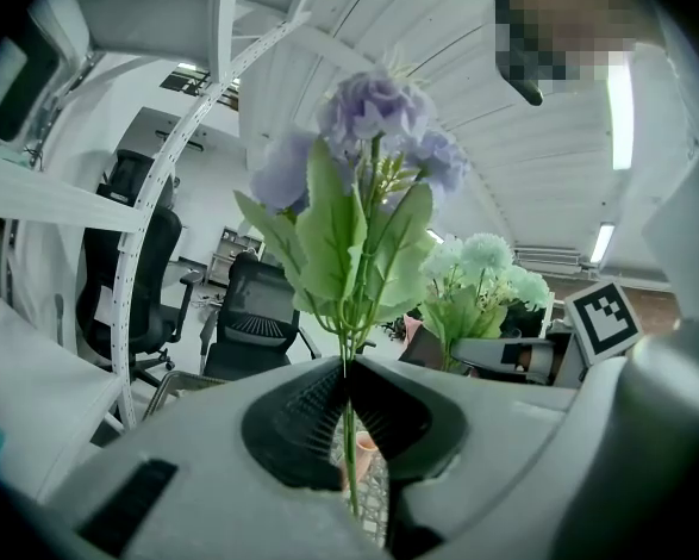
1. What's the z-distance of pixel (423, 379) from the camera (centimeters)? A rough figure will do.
8 centimeters.
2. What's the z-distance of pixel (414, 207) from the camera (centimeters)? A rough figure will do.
10 centimeters.
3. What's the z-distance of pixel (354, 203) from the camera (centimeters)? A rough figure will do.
9 centimeters.
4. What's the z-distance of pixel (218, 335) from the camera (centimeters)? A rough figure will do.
90 centimeters.
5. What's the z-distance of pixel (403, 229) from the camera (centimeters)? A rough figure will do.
10 centimeters.
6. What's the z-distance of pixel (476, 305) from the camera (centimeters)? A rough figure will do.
18 centimeters.
